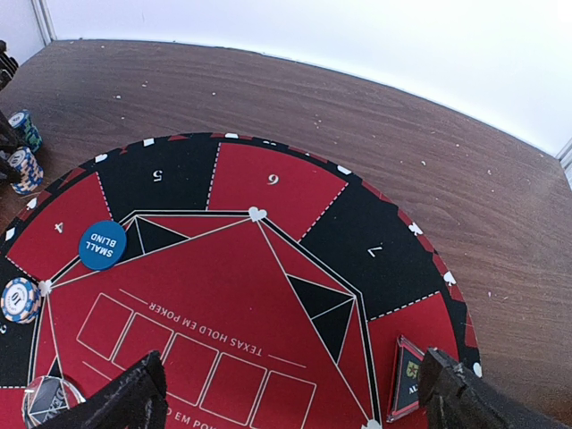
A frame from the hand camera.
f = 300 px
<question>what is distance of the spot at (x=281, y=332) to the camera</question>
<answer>Approximately 21.4 centimeters</answer>
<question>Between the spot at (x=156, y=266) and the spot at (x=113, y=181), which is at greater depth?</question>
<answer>The spot at (x=113, y=181)</answer>
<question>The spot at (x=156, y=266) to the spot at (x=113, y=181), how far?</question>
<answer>Approximately 11.1 centimeters</answer>
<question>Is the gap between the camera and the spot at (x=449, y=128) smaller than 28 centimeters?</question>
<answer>No</answer>
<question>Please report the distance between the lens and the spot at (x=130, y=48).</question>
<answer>Approximately 43.8 centimeters</answer>
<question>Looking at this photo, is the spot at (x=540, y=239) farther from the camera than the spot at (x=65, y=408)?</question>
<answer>Yes</answer>
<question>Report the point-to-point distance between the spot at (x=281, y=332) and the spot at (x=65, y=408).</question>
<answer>Approximately 18.2 centimeters</answer>
